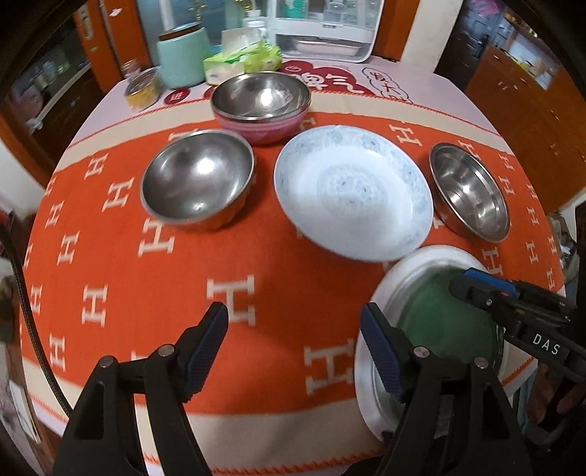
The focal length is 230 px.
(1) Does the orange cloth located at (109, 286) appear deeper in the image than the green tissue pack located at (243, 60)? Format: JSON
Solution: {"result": false}
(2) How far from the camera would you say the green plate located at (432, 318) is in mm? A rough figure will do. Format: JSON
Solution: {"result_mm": 176}
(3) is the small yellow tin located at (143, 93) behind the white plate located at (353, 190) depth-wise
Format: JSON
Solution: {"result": true}
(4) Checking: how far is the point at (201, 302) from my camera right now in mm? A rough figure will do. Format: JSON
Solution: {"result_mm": 193}
